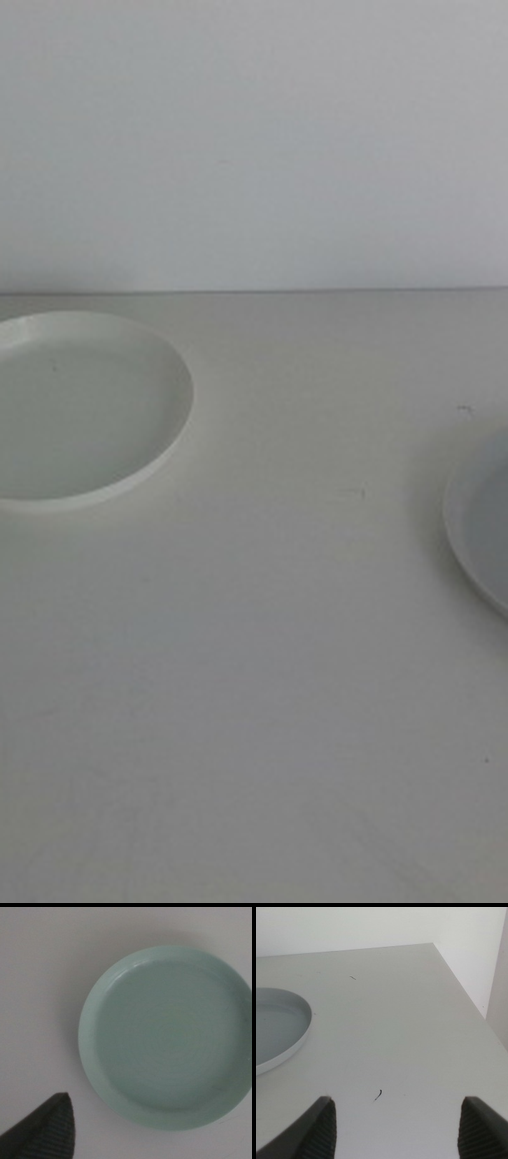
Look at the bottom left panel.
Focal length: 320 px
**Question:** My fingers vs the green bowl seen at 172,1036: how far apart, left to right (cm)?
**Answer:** I'd say 0.8 cm right.

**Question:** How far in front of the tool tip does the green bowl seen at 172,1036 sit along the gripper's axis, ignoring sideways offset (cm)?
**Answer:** 21.2 cm ahead.

